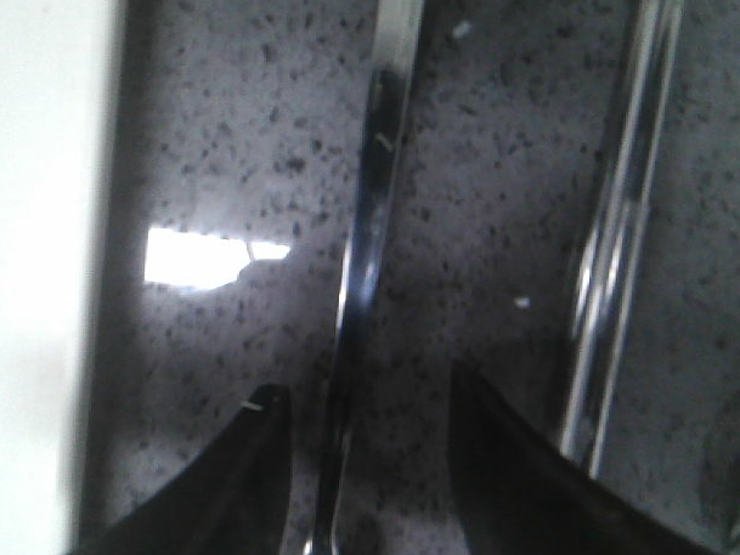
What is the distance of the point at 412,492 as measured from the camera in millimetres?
135

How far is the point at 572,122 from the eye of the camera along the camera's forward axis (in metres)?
0.12

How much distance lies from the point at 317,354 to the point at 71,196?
0.190 feet

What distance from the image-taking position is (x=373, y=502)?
13.5cm

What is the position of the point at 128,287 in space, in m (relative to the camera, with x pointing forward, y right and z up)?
(0.122, -0.049, -0.002)

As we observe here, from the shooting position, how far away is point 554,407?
0.433 feet

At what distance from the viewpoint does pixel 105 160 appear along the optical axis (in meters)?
0.12

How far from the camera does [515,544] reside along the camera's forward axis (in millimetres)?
79

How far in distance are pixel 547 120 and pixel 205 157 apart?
6.8cm

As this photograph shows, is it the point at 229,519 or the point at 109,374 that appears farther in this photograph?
the point at 109,374

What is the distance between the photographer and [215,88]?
0.377 feet

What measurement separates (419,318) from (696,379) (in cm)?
6.2

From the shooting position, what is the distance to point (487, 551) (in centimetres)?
9.4

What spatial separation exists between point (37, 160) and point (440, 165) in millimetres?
78

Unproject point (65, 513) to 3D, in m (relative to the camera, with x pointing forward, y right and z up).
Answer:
(0.129, -0.065, -0.050)

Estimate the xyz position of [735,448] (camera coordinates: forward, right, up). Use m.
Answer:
(0.136, 0.081, -0.038)

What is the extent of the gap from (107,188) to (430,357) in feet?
0.24

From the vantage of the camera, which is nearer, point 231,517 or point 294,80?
point 231,517

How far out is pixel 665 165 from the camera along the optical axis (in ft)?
0.40

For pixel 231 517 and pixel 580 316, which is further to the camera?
pixel 580 316

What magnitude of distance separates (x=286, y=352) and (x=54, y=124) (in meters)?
0.06
